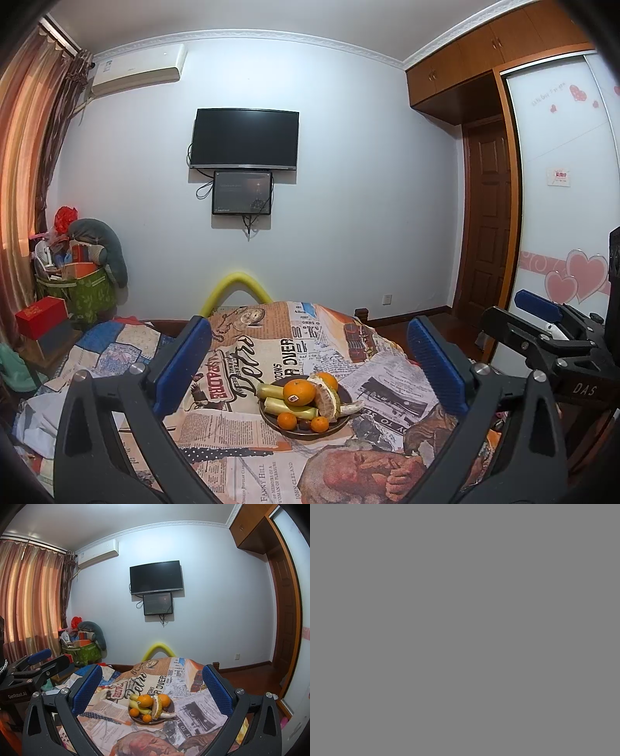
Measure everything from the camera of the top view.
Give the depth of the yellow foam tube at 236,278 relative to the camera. 1.592 metres
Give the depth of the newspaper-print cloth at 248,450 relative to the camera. 0.290 metres
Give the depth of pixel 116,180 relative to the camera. 1.259 metres
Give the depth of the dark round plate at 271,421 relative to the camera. 0.369 metres
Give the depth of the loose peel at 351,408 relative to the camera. 0.388 metres
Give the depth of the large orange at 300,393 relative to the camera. 0.385 metres
